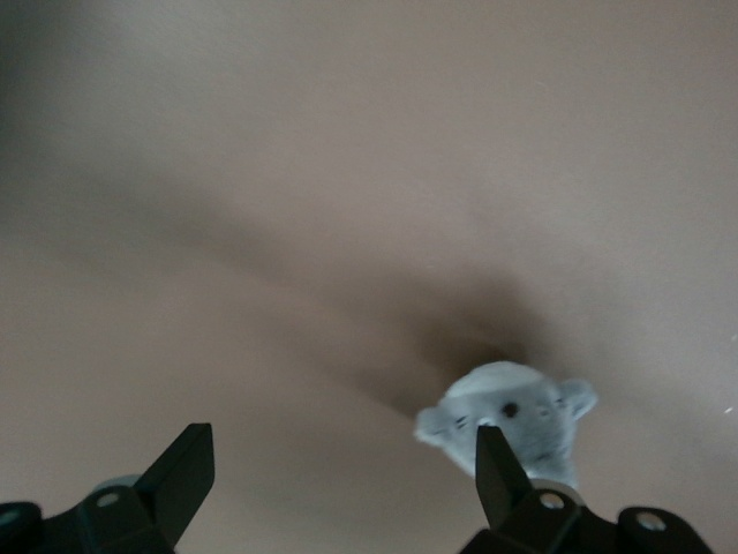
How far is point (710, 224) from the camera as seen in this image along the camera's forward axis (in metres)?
0.333

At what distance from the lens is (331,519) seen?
360 mm

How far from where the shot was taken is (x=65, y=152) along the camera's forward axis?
0.881 ft

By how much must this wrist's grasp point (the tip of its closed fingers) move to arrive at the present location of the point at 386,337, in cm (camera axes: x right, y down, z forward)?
(2.1, -2.2, 16.1)

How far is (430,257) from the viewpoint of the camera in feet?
1.030

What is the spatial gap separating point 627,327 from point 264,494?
312mm

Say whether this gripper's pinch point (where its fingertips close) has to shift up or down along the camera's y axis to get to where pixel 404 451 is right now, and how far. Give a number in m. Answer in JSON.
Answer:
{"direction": "down", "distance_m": 0.072}

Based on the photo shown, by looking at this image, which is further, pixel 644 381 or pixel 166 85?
pixel 644 381

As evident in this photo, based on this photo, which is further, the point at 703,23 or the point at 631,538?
the point at 703,23

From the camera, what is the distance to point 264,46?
267 millimetres

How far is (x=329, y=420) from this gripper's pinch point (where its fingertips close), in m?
0.179

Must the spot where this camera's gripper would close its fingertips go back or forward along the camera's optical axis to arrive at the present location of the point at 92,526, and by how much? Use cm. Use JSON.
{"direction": "back", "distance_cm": 6.6}

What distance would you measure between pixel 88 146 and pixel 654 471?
50.2cm

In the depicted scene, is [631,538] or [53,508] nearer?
[631,538]

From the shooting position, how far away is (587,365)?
0.352 meters

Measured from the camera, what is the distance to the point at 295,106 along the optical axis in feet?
0.911

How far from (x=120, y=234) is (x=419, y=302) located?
20.3cm

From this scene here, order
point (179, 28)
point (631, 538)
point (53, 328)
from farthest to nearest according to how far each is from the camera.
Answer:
point (53, 328), point (179, 28), point (631, 538)

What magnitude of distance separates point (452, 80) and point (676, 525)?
0.863 feet

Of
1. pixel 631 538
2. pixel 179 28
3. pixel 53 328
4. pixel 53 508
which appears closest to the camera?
pixel 631 538

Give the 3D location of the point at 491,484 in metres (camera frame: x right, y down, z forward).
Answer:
(0.035, 0.059, 0.129)

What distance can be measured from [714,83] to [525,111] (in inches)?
5.38

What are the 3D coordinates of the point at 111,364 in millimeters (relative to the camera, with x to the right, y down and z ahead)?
(-180, 56, 305)

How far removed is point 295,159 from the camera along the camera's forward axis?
11.26 inches

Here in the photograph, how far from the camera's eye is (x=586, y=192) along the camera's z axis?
31.5cm

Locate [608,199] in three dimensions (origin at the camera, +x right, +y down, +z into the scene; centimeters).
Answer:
(16.9, -5.9, 31.8)

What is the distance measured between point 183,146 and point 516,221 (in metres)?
0.225
